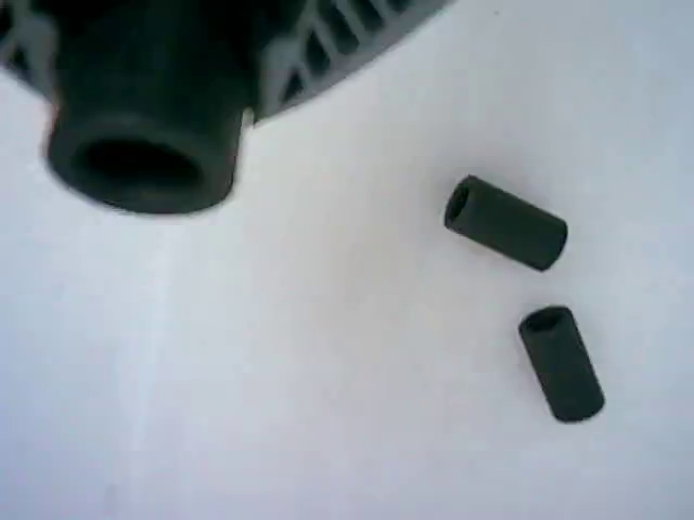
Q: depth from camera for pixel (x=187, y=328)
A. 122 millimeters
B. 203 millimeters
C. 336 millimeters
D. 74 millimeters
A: C
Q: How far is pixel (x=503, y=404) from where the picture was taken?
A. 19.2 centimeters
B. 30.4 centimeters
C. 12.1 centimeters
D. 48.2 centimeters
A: B
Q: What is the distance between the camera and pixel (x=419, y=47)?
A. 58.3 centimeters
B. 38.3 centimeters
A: B
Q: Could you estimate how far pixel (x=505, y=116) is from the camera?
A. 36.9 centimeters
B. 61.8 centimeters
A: A
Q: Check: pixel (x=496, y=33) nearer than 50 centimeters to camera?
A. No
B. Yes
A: B
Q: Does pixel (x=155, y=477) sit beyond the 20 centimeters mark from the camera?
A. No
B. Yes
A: B
